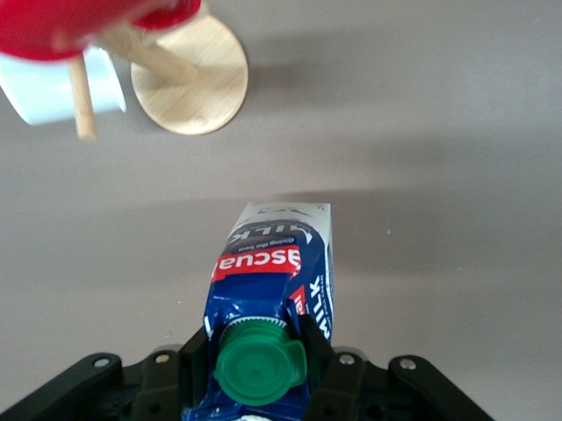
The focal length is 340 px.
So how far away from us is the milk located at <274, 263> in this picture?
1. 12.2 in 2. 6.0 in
2. 6.0 in

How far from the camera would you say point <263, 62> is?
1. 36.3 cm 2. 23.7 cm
1. 36.3 cm

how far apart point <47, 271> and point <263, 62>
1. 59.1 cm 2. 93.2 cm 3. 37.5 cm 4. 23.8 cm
3. 37.5 cm

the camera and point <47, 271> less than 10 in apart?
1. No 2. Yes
1. No

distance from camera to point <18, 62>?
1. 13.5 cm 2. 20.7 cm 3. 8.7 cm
2. 20.7 cm

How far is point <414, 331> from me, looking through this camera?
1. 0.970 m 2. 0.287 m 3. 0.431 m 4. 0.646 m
3. 0.431 m

